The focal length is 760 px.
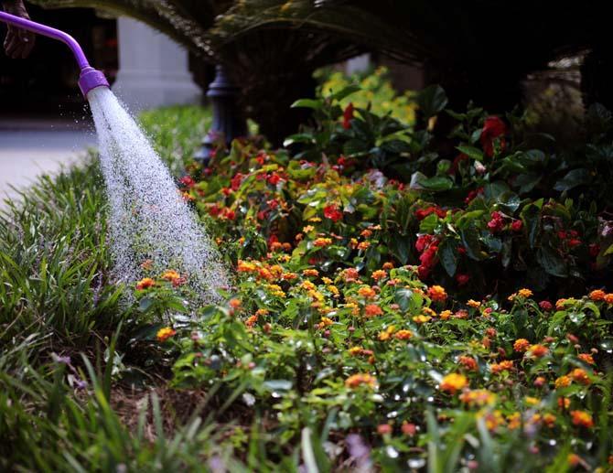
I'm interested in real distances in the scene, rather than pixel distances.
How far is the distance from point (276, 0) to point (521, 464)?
335 centimetres

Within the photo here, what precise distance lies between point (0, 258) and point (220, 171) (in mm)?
1955

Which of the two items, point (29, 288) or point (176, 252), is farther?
point (176, 252)

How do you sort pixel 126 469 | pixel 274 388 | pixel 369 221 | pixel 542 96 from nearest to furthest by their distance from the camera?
1. pixel 126 469
2. pixel 274 388
3. pixel 369 221
4. pixel 542 96

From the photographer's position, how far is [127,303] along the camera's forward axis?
230 centimetres

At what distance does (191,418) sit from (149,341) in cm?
63

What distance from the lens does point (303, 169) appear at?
372 centimetres

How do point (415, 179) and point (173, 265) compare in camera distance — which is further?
point (415, 179)

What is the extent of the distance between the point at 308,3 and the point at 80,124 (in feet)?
24.2

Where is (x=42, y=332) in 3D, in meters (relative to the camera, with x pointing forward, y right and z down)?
(2.02, -0.70, 0.26)

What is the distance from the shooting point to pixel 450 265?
9.00 feet

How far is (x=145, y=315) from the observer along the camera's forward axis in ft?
6.96

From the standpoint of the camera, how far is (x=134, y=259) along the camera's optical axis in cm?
277

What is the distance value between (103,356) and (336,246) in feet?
3.78

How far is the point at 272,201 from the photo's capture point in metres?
3.34

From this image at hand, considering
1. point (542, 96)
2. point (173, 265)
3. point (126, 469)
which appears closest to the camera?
point (126, 469)

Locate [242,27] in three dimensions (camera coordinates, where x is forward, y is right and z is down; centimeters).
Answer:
(431, -36, -119)

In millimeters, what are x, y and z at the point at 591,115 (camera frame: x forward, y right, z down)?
(3506, 1317, -558)

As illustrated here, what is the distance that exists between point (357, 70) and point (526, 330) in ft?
42.7

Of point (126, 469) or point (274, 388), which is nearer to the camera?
point (126, 469)

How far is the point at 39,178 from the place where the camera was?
4320 millimetres

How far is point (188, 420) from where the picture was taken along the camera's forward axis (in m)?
1.76

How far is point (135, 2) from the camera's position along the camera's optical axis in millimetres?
5234
